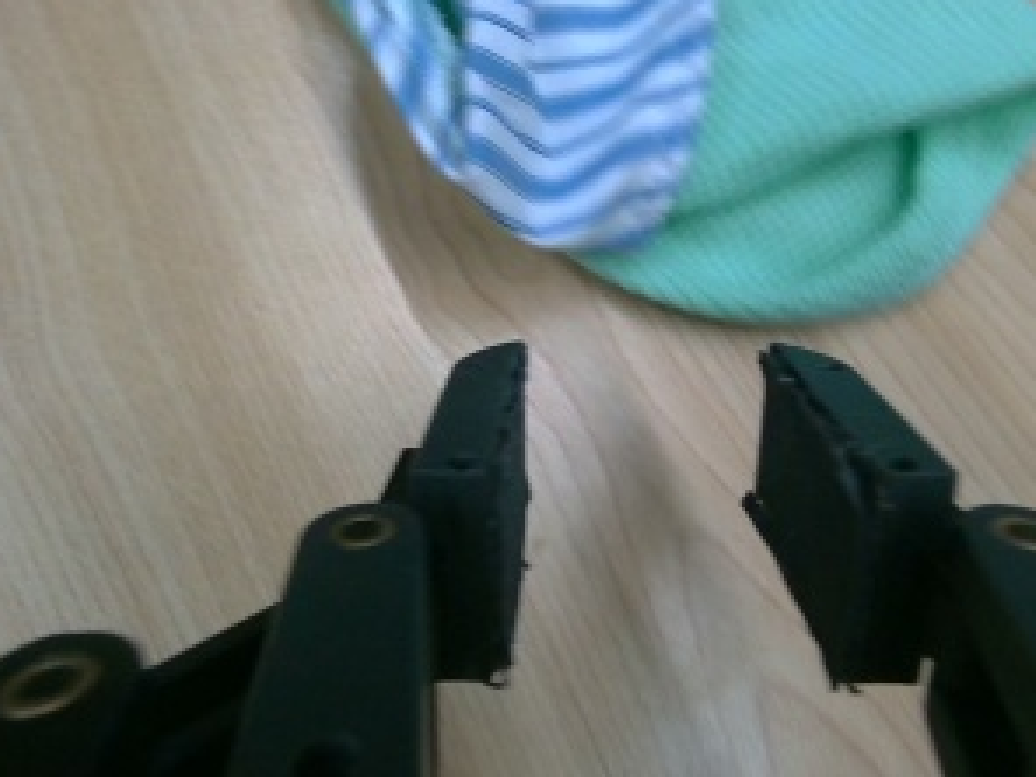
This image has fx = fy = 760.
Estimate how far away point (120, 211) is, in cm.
13.2
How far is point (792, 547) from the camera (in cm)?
9.0
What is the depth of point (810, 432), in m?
0.084
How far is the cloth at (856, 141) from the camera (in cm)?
15.8
